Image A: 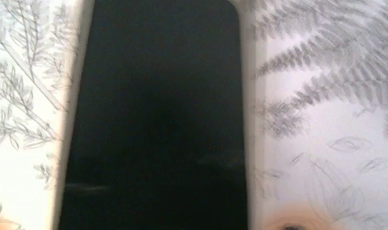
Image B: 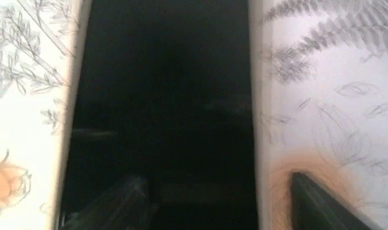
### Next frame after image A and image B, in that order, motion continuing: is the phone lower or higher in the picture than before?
higher

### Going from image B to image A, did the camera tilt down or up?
up

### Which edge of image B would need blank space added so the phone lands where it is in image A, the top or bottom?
top

